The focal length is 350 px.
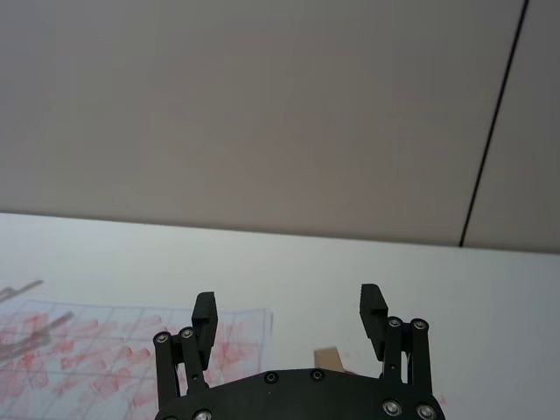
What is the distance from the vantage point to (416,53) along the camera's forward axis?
33.9 cm

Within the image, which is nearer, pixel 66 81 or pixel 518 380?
pixel 518 380

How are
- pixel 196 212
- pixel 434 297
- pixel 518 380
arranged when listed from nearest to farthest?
pixel 518 380
pixel 434 297
pixel 196 212

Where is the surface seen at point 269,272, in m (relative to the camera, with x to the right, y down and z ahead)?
(-0.015, 0.071, 0.394)

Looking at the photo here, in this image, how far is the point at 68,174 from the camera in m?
0.460

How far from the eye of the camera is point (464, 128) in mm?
367

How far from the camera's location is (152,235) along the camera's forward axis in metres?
0.446

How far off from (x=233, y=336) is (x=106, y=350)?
0.113 m

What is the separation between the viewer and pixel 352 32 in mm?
338

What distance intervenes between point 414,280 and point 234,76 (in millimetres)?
301

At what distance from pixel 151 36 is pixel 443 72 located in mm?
306

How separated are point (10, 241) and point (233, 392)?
1.512ft

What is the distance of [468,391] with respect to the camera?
28.3cm

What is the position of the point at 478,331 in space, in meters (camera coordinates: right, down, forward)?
(0.192, 0.118, 0.332)

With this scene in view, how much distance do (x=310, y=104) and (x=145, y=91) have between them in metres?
0.190

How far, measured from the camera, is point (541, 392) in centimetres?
28.3

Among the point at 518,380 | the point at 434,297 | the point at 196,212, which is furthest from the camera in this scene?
the point at 196,212

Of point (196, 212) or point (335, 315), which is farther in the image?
point (196, 212)

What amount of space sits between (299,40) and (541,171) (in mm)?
297

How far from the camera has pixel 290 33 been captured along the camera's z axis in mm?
345

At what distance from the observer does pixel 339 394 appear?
0.102 metres

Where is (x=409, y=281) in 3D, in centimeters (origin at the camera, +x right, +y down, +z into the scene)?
(14.4, 8.0, 38.5)

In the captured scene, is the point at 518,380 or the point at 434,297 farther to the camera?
the point at 434,297
